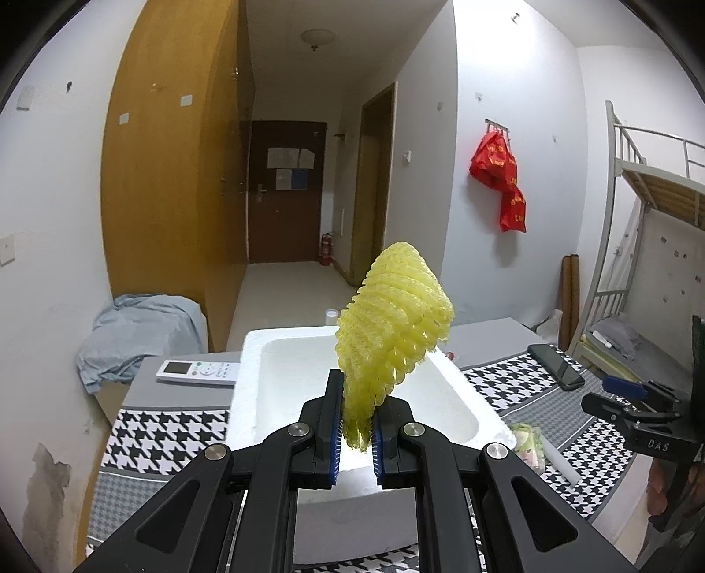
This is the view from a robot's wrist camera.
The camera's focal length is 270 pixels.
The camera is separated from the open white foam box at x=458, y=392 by 0.183m.
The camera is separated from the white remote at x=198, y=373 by 0.387m.
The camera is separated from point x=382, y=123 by 2.231m.
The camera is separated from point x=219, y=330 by 1.575m.
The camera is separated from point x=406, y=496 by 0.120m.
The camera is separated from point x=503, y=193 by 1.366m.
